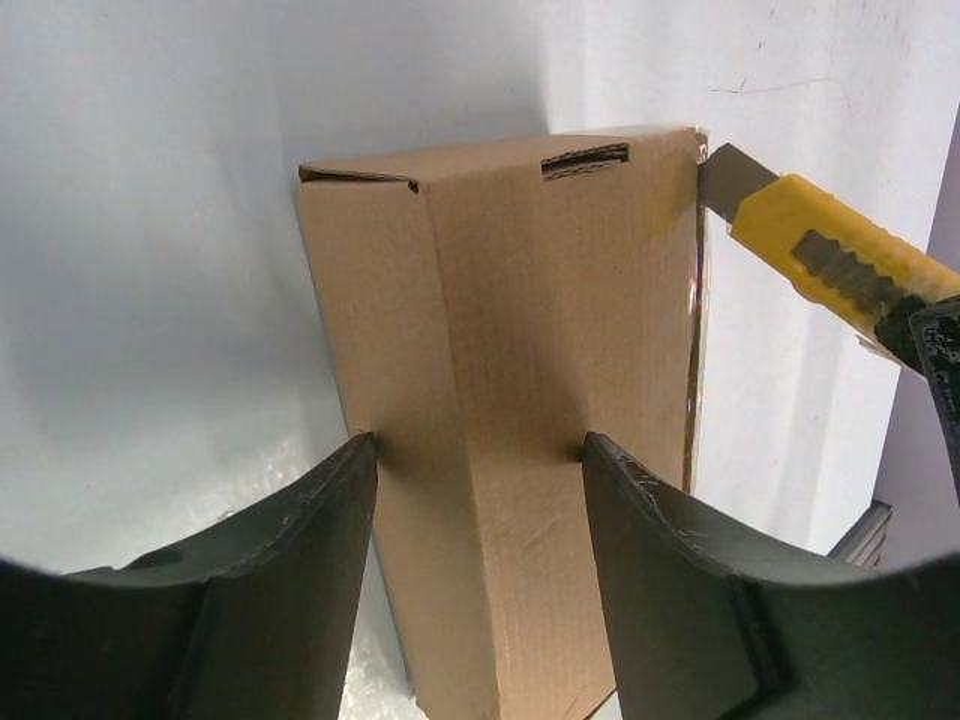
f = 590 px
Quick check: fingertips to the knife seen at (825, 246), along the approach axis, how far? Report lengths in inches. 1 in.
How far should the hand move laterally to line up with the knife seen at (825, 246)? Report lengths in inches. Right 3 in.
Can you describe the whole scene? A brown cardboard box lies on a white surface, with two dark gripper fingers reaching toward it from the bottom of the view. A yellow utility knife comes in from the right with its blade at the box's edge, and part of another dark object shows beside the knife.
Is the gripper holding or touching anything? The dark gripper fingers are at a brown cardboard box and seem to be touching or gripping it.
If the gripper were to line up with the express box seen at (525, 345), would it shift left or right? Right.
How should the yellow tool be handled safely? Hold it by its yellow body, keep clear of the blade, and retract the blade when it isn't in use.
